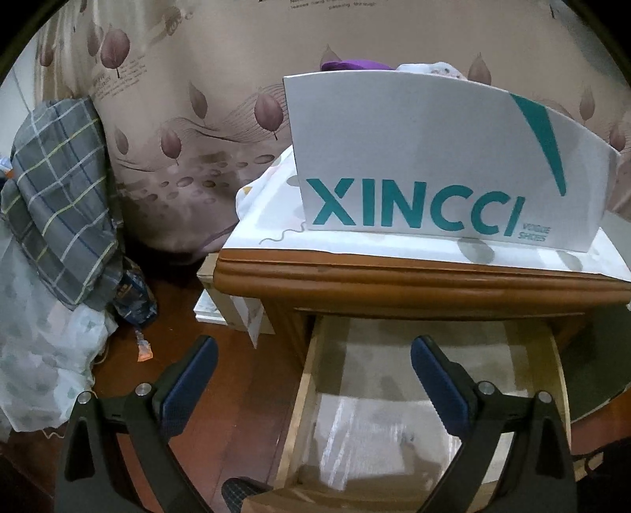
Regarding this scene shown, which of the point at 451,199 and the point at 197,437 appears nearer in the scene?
the point at 451,199

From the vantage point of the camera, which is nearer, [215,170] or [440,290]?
[440,290]

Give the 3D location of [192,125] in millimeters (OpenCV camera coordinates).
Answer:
(-285, -333, 444)

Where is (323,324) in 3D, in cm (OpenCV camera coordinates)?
(1.1, 7.4, 30.9)

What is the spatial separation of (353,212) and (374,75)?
9.8 cm

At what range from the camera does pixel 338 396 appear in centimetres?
29.4

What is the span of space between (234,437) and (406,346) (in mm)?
465

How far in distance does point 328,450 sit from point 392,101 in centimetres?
35.1

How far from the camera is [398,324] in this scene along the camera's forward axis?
36.2 centimetres

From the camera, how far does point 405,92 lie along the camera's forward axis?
0.347ft

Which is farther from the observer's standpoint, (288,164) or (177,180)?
(177,180)

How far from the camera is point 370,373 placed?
0.312 metres

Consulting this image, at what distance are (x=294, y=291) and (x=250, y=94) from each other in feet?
1.483

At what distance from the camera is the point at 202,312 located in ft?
2.369

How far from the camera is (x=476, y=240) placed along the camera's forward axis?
0.153 meters

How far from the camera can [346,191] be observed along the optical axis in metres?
0.162

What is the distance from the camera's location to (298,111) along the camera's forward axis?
12.9 cm

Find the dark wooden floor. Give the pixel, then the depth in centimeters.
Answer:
(245,379), 58.4 centimeters

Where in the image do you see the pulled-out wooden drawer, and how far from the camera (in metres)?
(304, 391), 0.241 metres

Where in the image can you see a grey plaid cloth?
(59,205)
